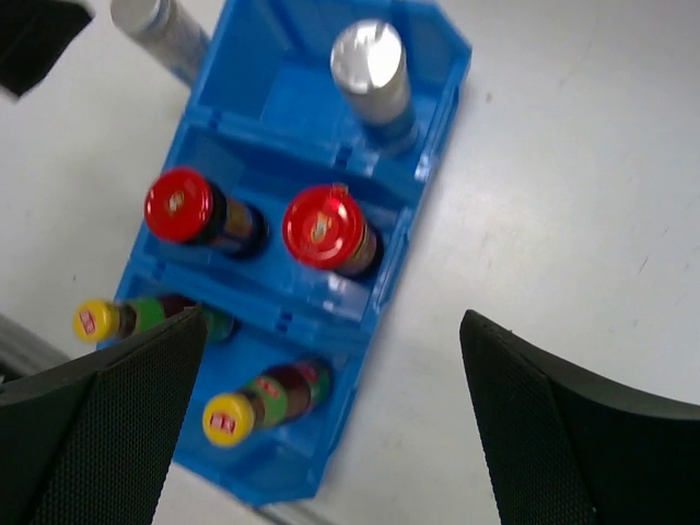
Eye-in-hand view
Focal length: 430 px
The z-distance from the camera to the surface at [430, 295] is 45.0 cm.
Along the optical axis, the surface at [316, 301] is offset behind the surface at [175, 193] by 10.2 cm.
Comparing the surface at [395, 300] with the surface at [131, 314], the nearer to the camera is the surface at [131, 314].
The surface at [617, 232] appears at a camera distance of 41.5 cm.
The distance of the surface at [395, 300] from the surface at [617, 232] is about 22.8 cm.
